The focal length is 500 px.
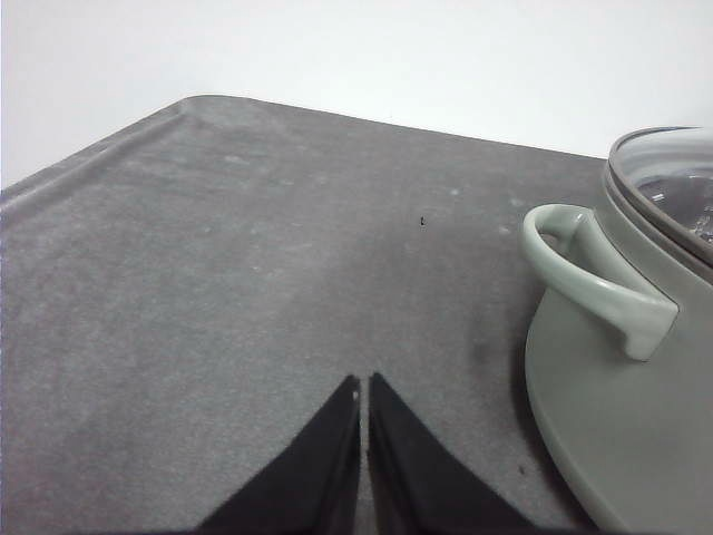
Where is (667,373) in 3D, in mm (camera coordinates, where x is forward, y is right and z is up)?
(172, 100, -36)

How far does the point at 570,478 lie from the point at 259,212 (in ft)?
1.074

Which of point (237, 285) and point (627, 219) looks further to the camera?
point (237, 285)

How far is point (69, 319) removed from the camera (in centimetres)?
30.6

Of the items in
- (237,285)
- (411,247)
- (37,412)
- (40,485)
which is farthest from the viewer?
(411,247)

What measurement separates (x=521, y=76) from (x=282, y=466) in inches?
26.76

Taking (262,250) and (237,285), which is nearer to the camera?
(237,285)

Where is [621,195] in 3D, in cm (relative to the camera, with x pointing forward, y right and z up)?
(20.3, 10.0, 2.8)

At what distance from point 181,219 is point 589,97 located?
54.0cm

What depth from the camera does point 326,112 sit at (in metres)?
0.727

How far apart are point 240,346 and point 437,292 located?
152 mm

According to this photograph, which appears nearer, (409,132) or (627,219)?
(627,219)

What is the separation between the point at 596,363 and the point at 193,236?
1.022 ft

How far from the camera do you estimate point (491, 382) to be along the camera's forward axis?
30.6 centimetres

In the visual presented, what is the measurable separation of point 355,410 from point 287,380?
0.189 m

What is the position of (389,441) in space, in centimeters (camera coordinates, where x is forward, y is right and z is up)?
(9.2, 0.3, -3.2)

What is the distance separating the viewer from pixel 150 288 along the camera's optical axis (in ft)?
1.117

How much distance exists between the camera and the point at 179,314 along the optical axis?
1.056ft

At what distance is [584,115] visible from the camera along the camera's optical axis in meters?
0.681

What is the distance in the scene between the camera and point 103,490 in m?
0.220

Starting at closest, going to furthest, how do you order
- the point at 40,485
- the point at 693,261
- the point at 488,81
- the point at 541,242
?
1. the point at 693,261
2. the point at 541,242
3. the point at 40,485
4. the point at 488,81

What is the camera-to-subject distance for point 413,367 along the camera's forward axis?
0.309 m

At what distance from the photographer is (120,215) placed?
415 mm
